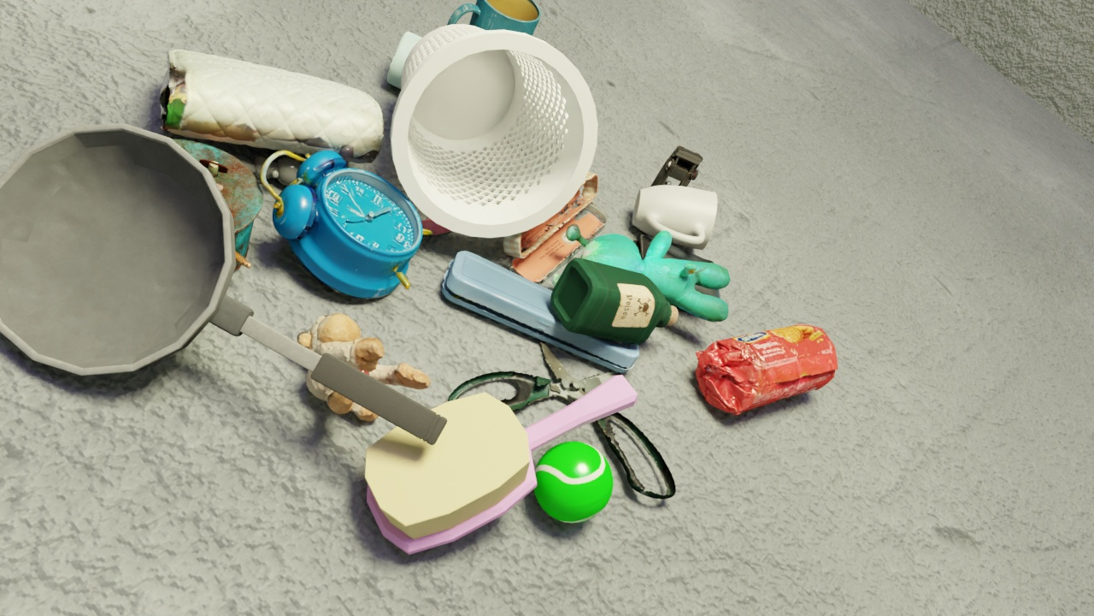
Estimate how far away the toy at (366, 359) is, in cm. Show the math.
Edge pixels: (325, 315), (424, 389)
True size ~ 9.9 cm
Apparent size = sqrt((424 - 325)**2 + (389 - 315)**2) = 124 px
Focal length ~ 780 px
Depth = focal length * true size / apparent size = 780 * 9.9 / 124 = 62.3 cm
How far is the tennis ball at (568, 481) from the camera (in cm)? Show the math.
Edge pixels: (573, 441), (573, 523)
True size ~ 6.7 cm
Apparent size = 523 - 441 = 82 px
Depth = focal length * true size / apparent size = 780 * 6.7 / 82 = 63.7 cm
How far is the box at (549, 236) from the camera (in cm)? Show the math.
Edge pixels: (504, 252), (598, 181)
True size ~ 13.0 cm
Apparent size = sqrt((598 - 504)**2 + (252 - 181)**2) = 118 px
Depth = focal length * true size / apparent size = 780 * 13.0 / 118 = 85.9 cm
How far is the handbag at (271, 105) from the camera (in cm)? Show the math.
Edge pixels: (162, 91), (383, 129)
True size ~ 21.5 cm
Apparent size = sqrt((383 - 162)**2 + (129 - 91)**2) = 224 px
Depth = focal length * true size / apparent size = 780 * 21.5 / 224 = 74.9 cm
